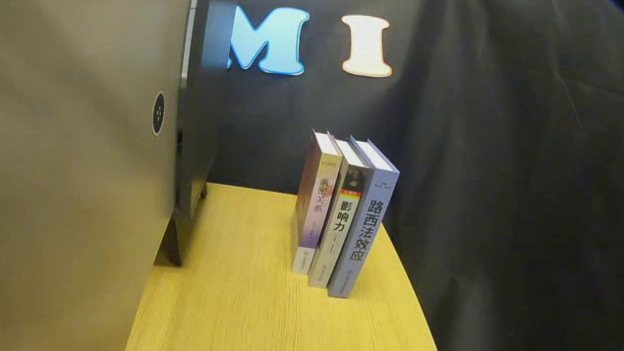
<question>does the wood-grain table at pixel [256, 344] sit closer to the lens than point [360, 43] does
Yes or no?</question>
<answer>Yes</answer>
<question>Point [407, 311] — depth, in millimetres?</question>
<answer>470</answer>
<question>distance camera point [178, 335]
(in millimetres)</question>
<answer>320</answer>
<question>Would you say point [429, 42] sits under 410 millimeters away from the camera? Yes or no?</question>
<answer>No</answer>
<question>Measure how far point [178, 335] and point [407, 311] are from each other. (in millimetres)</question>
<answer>370</answer>
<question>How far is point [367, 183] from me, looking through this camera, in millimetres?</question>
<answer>396</answer>
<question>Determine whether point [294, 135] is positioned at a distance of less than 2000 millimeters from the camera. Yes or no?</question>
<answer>Yes</answer>
